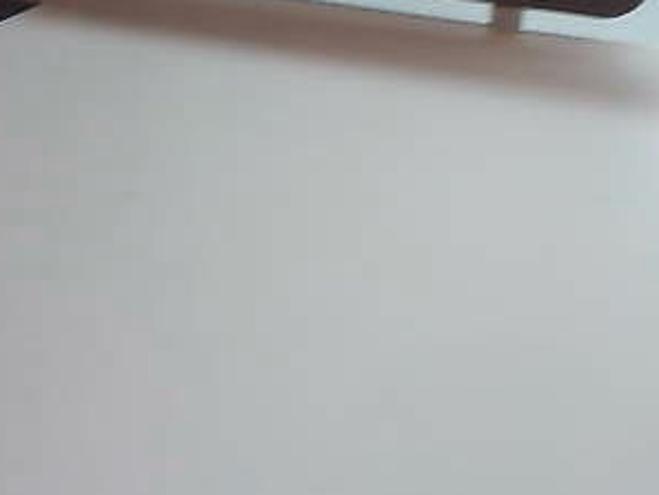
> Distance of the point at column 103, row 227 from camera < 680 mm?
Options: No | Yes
Yes
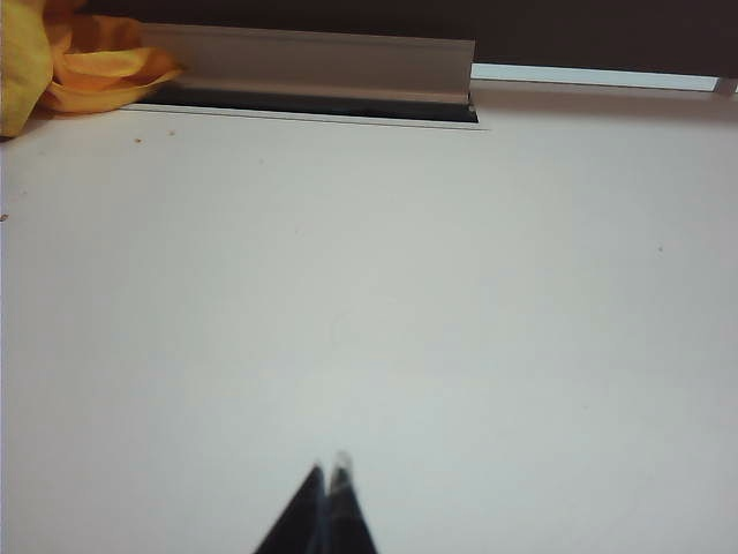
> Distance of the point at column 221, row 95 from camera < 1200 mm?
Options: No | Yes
Yes
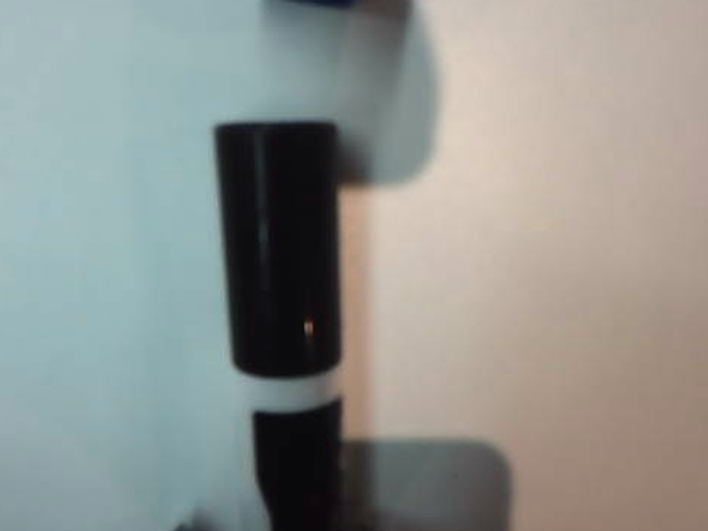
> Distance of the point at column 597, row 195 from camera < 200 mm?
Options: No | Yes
Yes
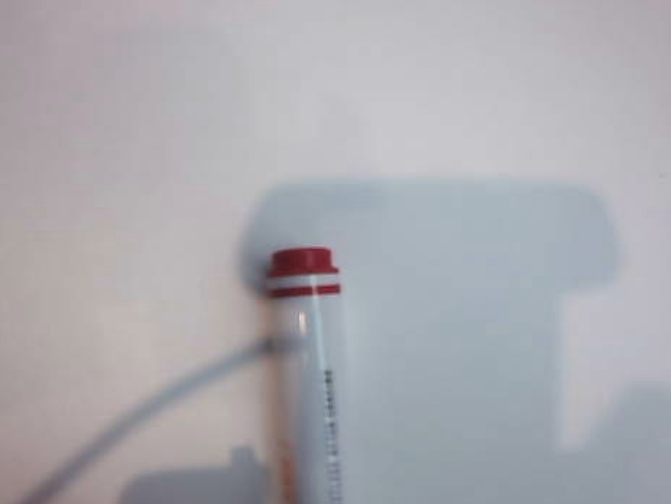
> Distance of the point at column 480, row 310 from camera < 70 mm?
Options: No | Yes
No
